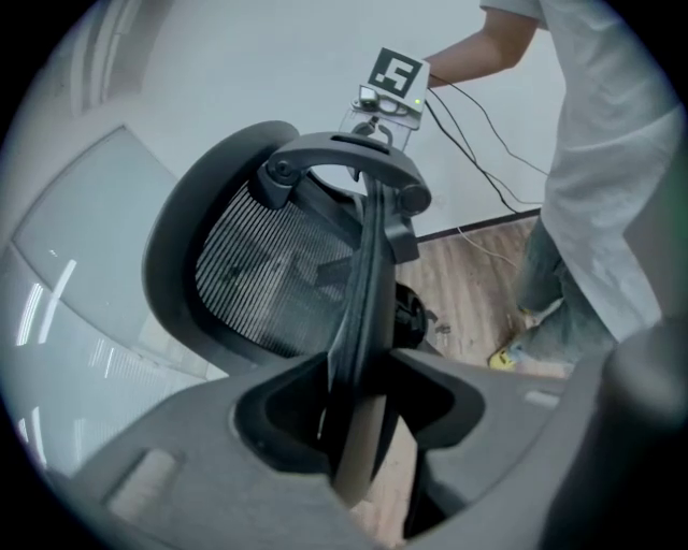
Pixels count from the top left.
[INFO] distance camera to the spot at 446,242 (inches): 44.7
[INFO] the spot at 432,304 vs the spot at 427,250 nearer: spot at 432,304
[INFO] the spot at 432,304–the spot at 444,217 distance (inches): 24.9
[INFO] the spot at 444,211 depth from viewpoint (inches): 39.6
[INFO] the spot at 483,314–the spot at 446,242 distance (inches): 23.7
